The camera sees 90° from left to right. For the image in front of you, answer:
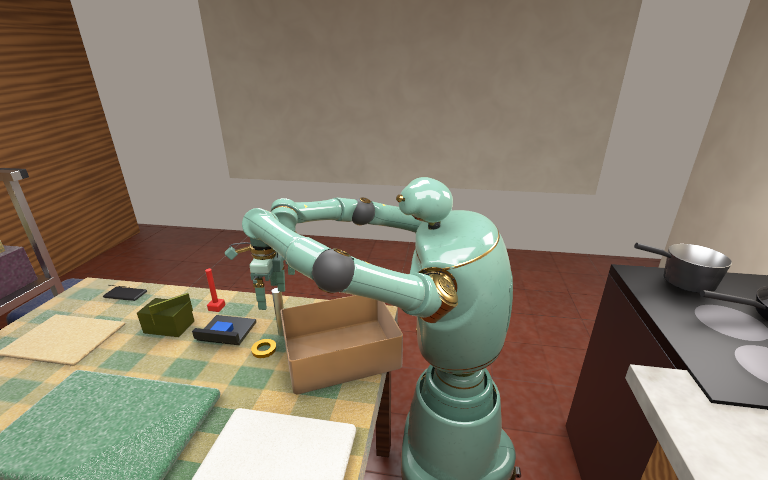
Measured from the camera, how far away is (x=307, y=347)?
1301 millimetres

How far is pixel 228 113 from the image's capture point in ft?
17.892

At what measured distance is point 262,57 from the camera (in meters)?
5.055

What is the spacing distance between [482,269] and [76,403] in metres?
1.165

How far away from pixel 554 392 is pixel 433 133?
3746 millimetres

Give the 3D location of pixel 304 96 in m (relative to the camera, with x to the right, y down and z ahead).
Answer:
(-1.064, -1.920, 5.180)

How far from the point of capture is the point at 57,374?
3.939ft

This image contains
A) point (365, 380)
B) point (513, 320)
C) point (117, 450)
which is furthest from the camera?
point (513, 320)

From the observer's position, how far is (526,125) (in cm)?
487.9

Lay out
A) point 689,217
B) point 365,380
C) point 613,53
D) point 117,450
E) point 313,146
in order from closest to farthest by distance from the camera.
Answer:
point 117,450 < point 365,380 < point 689,217 < point 613,53 < point 313,146

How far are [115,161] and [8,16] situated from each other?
1282 mm

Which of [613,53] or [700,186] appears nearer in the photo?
[700,186]

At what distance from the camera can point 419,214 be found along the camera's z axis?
3.584ft

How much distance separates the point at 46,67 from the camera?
303.6 centimetres

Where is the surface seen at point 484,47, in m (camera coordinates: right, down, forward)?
(1.192, -2.283, 4.590)

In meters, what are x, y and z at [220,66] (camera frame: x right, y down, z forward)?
(-2.194, -2.328, 5.194)

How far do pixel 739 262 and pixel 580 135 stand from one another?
2.809 meters

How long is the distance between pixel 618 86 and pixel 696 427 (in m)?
4.746

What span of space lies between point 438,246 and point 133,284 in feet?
4.543

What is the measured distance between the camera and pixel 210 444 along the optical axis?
3.220 feet

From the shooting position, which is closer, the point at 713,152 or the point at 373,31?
the point at 713,152

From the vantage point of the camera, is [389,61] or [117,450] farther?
[389,61]

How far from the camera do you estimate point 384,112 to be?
5097 mm
